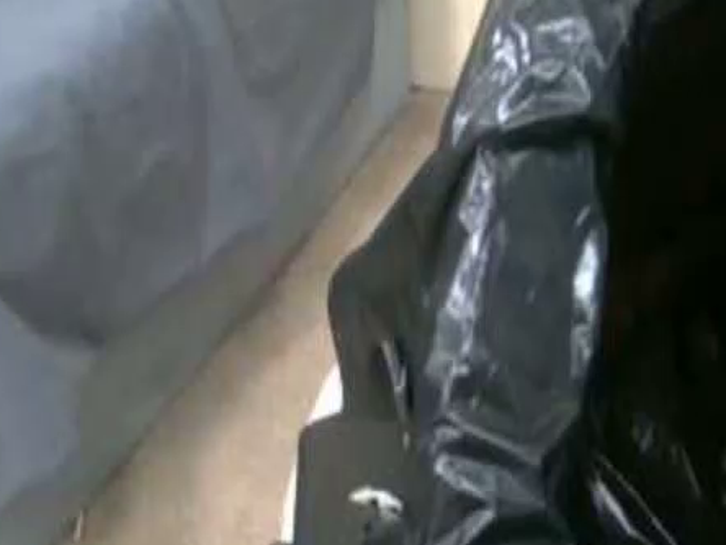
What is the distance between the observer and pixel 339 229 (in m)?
0.930

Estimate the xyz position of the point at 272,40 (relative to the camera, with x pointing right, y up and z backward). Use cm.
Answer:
(-8.3, 15.7, -75.2)

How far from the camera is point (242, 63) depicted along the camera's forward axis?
712mm

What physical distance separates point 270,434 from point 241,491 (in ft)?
0.188

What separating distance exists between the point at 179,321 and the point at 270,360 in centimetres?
9.7

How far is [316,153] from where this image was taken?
0.868m

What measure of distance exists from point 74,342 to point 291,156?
303 millimetres

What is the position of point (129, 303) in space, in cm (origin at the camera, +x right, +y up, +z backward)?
(-18.0, -1.9, -61.7)

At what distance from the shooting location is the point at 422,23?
1.091 metres

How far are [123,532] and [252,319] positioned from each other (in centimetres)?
23.7

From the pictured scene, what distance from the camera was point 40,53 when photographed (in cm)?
56.0

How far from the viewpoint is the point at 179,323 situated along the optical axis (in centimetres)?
73.6

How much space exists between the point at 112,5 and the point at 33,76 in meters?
0.094

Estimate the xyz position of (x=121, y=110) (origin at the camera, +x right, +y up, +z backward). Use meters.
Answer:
(-0.175, 0.087, -0.589)

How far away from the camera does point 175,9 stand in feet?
2.121

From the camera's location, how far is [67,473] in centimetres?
64.5

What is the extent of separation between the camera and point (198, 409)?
74.4cm
